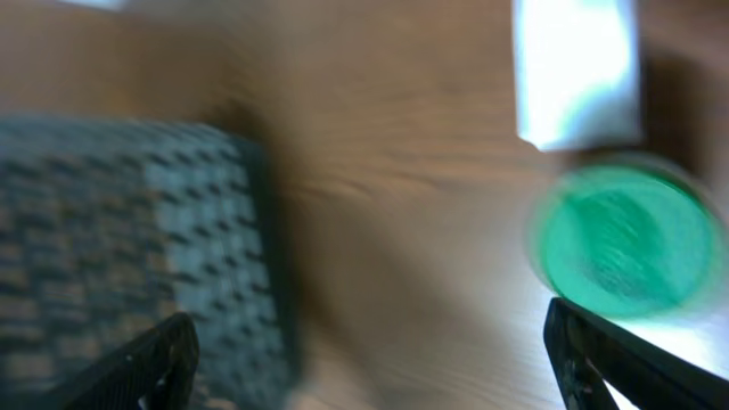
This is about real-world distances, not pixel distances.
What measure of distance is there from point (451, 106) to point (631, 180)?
0.14m

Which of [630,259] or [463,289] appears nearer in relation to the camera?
[630,259]

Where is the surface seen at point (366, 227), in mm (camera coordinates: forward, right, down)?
(343, 5, 22)

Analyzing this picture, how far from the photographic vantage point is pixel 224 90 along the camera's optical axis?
436mm

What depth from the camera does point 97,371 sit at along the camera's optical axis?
0.07 metres

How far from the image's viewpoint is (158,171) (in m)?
0.31

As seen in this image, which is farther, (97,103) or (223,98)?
(97,103)

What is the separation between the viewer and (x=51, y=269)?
24.0 centimetres

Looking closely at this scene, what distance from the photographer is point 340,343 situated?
39.8 cm

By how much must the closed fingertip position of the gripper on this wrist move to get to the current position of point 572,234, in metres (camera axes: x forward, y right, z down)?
(0.064, 0.092, -0.022)

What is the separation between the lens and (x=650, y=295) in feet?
0.48

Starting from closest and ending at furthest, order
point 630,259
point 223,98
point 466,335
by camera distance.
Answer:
point 630,259 → point 466,335 → point 223,98

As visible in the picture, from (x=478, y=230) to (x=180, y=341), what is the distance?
0.23 meters

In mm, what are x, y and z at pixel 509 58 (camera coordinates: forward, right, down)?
(238, 96, -94)

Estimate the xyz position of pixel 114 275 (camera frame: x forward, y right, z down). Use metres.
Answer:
(0.270, -0.182, 0.053)

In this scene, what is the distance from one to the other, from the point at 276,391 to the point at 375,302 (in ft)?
0.50

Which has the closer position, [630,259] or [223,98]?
[630,259]

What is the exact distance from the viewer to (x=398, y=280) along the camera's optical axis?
333 millimetres

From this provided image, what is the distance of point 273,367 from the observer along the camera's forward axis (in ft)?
1.28

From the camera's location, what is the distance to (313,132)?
359 mm

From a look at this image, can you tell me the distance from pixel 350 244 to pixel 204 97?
0.913 feet

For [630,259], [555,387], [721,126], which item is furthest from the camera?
[555,387]

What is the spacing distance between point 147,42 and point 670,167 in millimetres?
624

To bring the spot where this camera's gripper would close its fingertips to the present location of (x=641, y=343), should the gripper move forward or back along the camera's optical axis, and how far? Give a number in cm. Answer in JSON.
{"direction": "back", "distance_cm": 2.5}

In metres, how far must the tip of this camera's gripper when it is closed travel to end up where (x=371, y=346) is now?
0.29

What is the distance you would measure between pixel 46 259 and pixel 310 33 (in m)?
0.27

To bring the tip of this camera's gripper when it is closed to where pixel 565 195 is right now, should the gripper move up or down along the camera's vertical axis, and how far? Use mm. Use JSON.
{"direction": "up", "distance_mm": 38}
